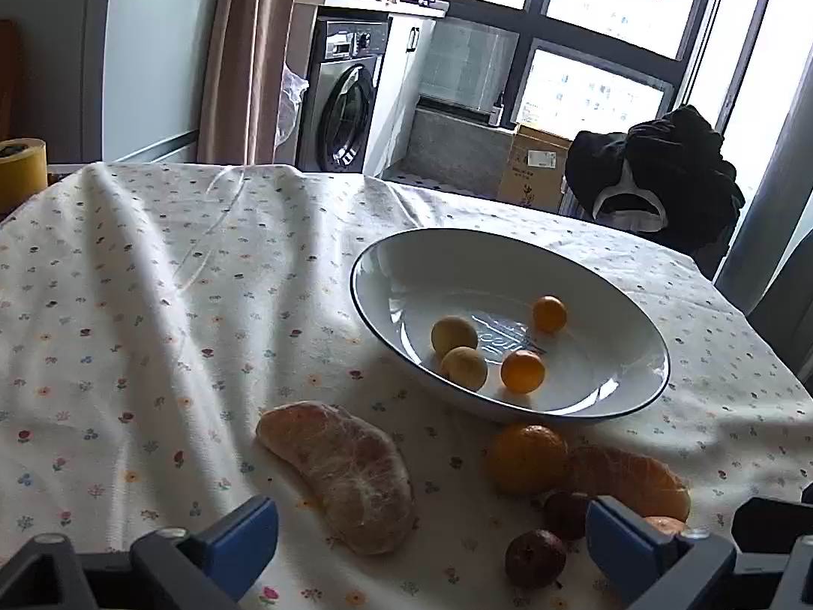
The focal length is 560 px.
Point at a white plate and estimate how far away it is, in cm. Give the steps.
Position in the image: (606, 362)
Endpoints: (351, 274), (664, 386)
Size in the image = sqrt((664 - 351)^2 + (386 - 274)^2) = 332 px
True size ≈ 20.2 cm
Depth = focal length * true size / size in the image = 560 * 20.2 / 332 = 34.1 cm
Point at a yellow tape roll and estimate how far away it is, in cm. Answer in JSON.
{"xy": [10, 169], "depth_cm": 37.1}
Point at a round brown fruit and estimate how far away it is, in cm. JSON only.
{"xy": [535, 559], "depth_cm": 22.5}
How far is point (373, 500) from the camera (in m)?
0.23
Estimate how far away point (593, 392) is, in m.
0.34
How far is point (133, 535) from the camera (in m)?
0.20
